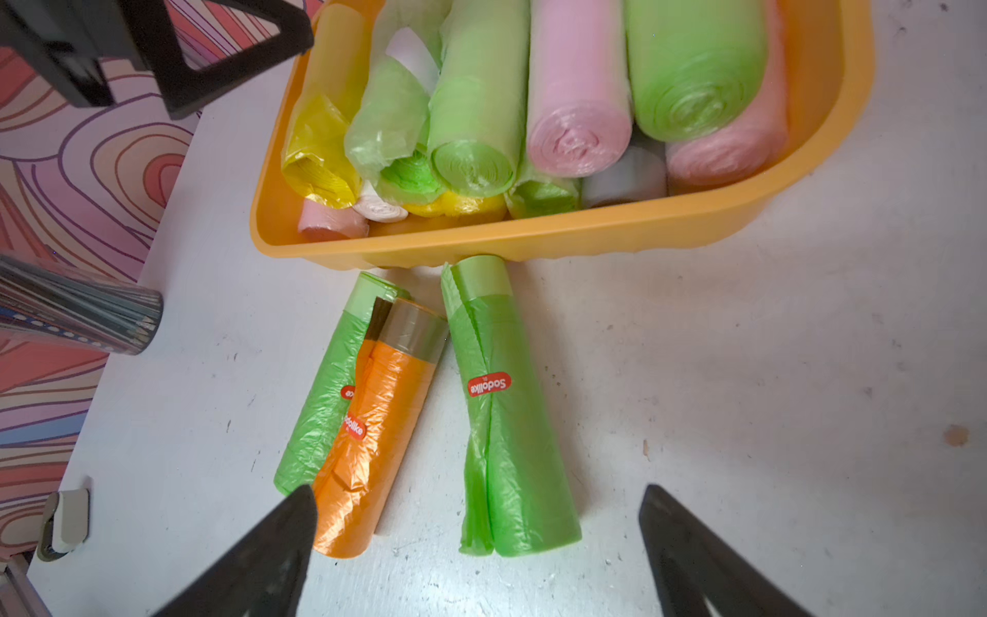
If the gripper had to move its fingertip point to the pale green roll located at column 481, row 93, what x, y, z displacement in mm along the camera axes (x right, y up, z forward) would that be?
(2, 149, 75)
Output the position of the red label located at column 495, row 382 minus the position of the fingertips, along camera axes x right, y up, z forward, in mm.
(9, 14, 88)
